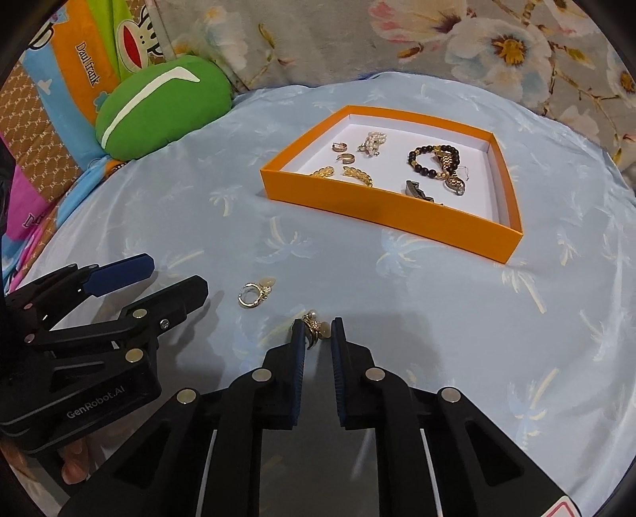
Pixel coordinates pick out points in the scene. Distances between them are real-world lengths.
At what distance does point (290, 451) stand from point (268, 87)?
2.097 feet

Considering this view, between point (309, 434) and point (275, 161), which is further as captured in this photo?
point (275, 161)

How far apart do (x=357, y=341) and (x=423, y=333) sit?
38 millimetres

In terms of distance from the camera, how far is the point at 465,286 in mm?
138

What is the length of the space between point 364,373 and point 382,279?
8.1cm

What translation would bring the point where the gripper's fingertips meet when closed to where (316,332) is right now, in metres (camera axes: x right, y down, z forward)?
(-0.003, -0.001, 0.001)

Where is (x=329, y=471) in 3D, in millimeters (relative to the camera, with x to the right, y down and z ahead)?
(4, 93, 84)

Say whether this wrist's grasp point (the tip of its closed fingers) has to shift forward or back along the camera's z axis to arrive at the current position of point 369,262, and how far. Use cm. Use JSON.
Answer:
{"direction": "forward", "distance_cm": 2.9}

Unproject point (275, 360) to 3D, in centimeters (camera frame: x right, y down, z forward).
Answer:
(-1.7, 3.6, 8.9)

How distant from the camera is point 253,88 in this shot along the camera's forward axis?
0.466m

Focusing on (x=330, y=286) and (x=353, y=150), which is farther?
(x=353, y=150)

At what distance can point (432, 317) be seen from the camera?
129mm

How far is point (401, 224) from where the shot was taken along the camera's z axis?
0.551 feet

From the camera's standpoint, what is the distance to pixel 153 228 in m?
0.215

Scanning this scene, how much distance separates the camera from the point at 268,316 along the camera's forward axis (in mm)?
141

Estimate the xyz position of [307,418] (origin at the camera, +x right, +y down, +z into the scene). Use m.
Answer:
(-0.006, 0.072, 0.103)

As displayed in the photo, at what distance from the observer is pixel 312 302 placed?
144mm

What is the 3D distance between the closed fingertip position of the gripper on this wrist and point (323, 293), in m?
0.028

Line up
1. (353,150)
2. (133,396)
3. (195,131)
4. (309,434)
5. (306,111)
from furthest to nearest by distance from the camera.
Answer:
(195,131) → (306,111) → (353,150) → (309,434) → (133,396)

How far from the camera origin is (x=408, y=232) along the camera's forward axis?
171 mm

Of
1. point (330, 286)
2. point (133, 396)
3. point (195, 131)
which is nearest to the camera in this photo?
point (133, 396)

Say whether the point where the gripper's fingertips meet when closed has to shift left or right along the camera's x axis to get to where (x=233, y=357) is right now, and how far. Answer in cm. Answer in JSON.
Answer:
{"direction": "left", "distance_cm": 5.0}

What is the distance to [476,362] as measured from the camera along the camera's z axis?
108 millimetres

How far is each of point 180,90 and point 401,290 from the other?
0.595 metres

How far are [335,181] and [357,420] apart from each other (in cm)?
14.9

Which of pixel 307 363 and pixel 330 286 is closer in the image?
pixel 307 363

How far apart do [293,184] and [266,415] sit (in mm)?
167
